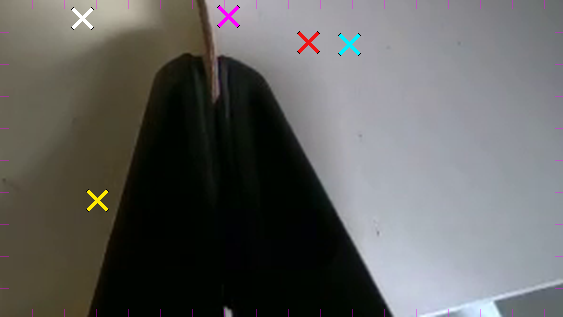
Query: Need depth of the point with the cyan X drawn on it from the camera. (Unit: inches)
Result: 5.9 inches
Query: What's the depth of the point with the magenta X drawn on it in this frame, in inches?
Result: 5.8 inches
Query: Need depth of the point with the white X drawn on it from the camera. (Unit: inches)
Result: 5.8 inches
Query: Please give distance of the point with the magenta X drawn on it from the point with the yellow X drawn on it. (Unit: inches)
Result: 2.2 inches
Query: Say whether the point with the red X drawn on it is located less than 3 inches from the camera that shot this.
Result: no
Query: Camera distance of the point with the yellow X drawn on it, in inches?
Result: 6.0 inches
